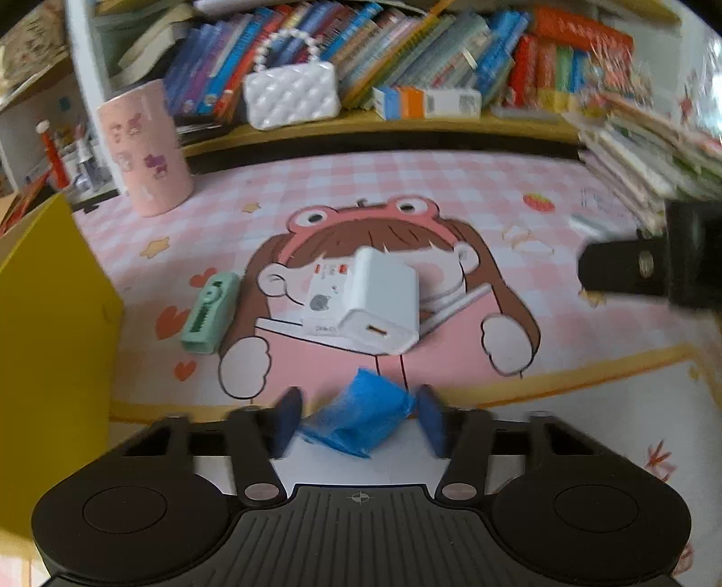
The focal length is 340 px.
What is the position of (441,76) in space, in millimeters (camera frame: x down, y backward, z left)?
(-356, -409, -119)

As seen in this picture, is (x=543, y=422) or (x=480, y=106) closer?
(x=543, y=422)

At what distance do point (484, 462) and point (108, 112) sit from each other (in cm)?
44.8

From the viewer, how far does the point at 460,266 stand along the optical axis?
252mm

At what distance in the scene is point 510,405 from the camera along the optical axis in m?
0.171

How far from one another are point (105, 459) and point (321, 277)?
0.601ft

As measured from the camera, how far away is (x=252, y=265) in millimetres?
267

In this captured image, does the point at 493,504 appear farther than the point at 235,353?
No

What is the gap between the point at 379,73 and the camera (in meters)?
0.403

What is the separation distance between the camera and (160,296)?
251 millimetres

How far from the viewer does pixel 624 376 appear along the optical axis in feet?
0.564

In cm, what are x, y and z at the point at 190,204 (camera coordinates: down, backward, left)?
(-13.4, -36.4, 21.4)

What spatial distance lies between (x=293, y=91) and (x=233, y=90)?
4.58 inches

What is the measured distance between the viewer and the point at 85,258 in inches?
7.36

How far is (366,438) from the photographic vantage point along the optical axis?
0.149 m

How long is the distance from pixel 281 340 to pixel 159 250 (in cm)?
19.9

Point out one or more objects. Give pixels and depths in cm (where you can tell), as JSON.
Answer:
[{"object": "mint green correction tape", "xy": [209, 310], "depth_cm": 21.2}, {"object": "crumpled blue plastic bag", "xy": [358, 417], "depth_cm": 14.9}, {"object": "pink cartoon desk mat", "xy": [405, 188], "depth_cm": 34.2}, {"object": "pink cup", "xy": [143, 148], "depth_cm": 29.4}, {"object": "yellow box", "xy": [49, 325]}, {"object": "white charger block", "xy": [384, 300], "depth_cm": 18.4}]

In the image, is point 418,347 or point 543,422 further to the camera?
point 418,347
